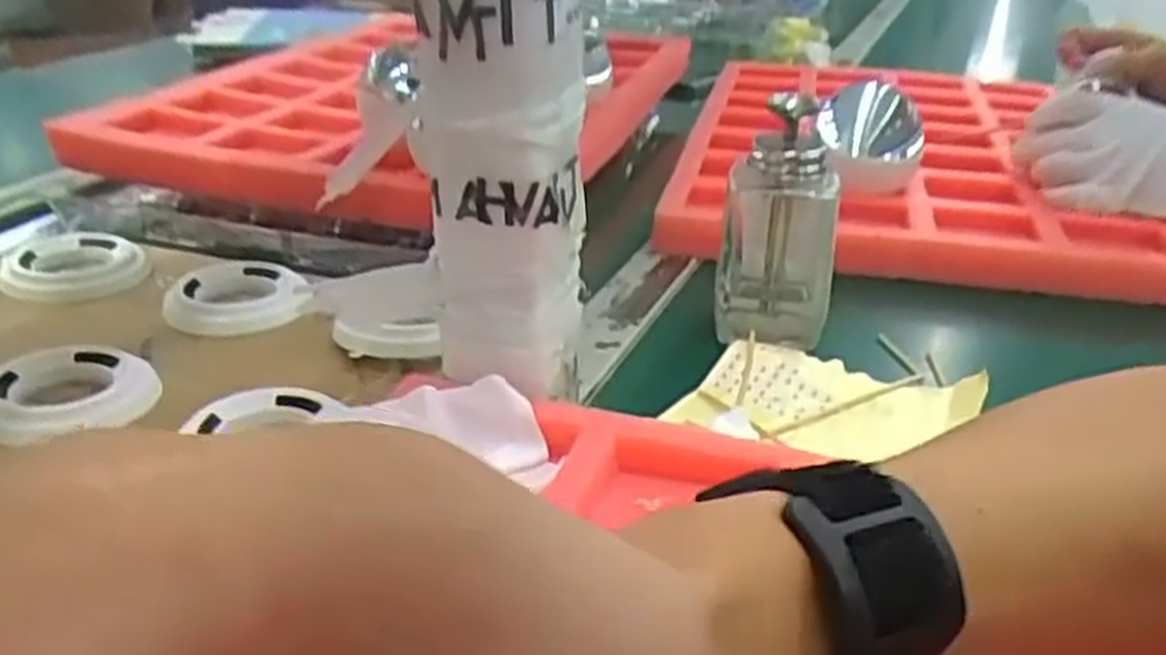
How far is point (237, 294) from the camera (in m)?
0.488
